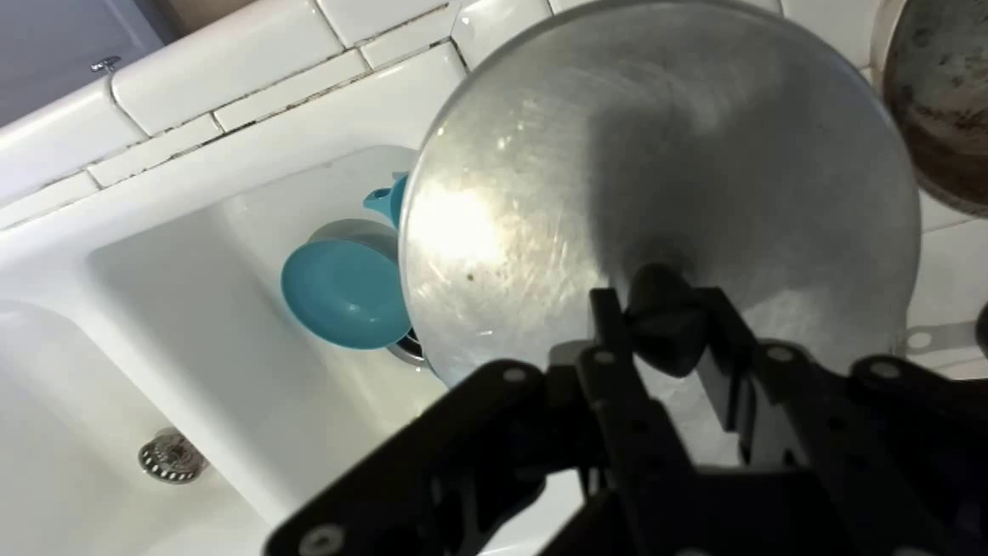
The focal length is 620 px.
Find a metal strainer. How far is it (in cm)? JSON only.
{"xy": [172, 457], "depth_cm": 83.3}
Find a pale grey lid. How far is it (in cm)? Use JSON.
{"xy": [655, 173], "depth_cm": 16.7}
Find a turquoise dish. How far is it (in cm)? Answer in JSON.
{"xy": [344, 293], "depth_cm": 66.5}
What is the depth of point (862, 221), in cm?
17.0
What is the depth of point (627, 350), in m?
0.131
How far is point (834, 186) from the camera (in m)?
0.167
